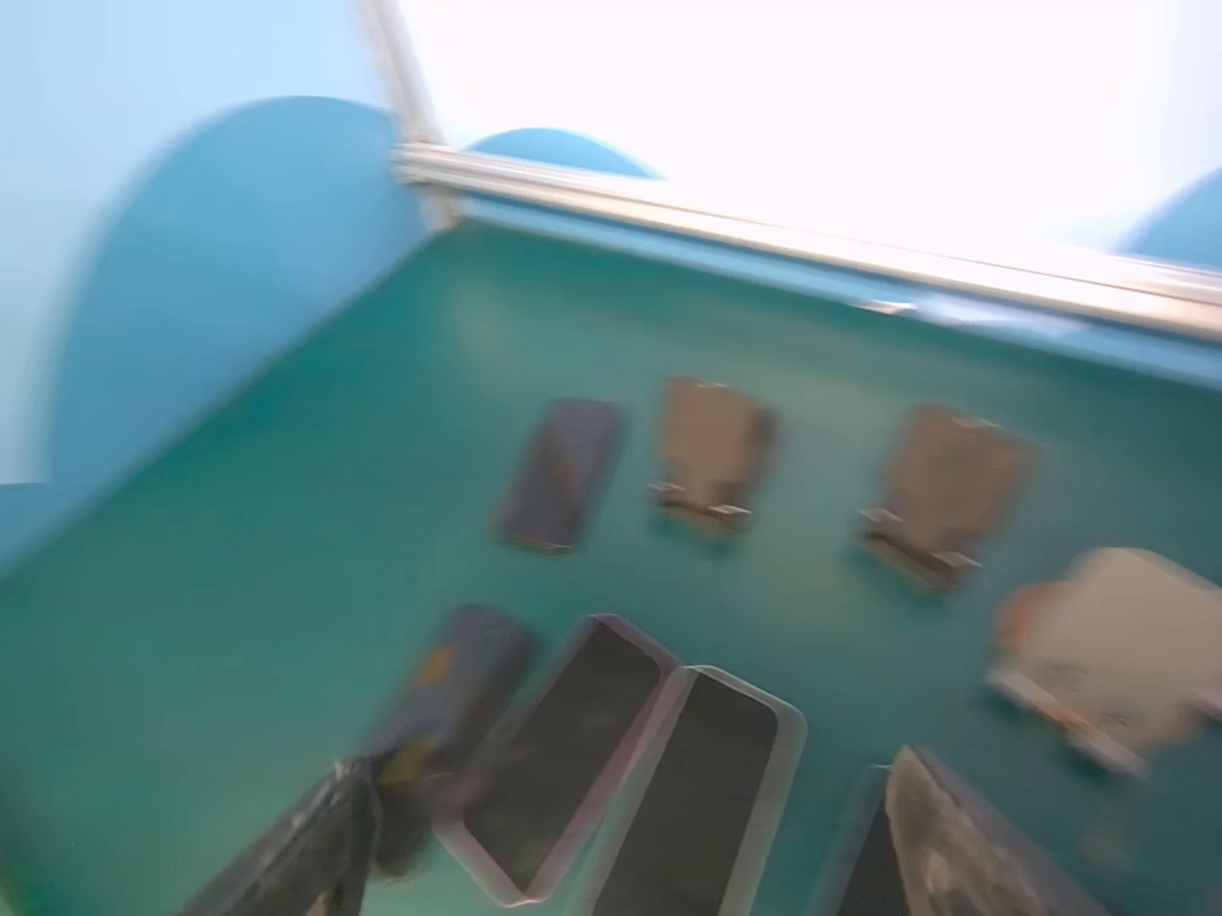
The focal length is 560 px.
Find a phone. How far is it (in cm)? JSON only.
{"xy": [525, 812], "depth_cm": 33.5}
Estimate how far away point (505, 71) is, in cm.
63.7
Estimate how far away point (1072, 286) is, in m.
0.446
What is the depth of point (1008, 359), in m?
0.523
